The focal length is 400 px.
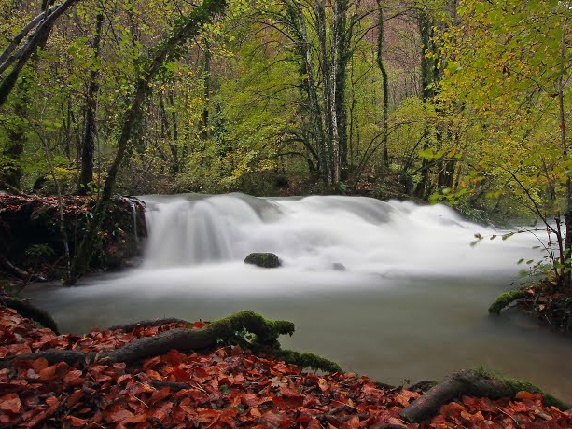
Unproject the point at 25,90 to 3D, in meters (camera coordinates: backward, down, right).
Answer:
(-7.83, -2.33, -4.80)

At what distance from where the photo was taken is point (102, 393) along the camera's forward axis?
2532 mm

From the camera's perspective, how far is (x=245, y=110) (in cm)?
1644

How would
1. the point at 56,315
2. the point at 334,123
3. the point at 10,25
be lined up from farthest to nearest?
the point at 334,123, the point at 10,25, the point at 56,315

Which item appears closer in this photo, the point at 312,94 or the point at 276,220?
the point at 276,220

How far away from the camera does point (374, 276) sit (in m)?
8.79

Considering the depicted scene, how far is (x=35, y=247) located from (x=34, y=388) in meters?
6.50

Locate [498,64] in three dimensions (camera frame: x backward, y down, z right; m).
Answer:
(-4.98, -1.96, 2.79)

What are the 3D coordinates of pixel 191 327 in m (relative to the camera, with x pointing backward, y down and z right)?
(-3.95, 1.06, -0.87)

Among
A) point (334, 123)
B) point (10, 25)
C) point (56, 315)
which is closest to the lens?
point (56, 315)

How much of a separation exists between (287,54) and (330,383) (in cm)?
1552

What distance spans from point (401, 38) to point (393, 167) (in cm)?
712

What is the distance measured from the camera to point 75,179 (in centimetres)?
1129

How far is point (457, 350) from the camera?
188 inches

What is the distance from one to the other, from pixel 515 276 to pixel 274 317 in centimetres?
547

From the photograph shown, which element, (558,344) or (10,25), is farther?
(10,25)

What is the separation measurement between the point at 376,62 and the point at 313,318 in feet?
54.3

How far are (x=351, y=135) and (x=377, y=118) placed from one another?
1.46m

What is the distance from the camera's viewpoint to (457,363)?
14.5 feet

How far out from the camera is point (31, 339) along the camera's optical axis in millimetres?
3267

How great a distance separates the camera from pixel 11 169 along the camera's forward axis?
9463mm

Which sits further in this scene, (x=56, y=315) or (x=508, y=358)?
(x=56, y=315)

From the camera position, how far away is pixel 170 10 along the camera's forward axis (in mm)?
7795
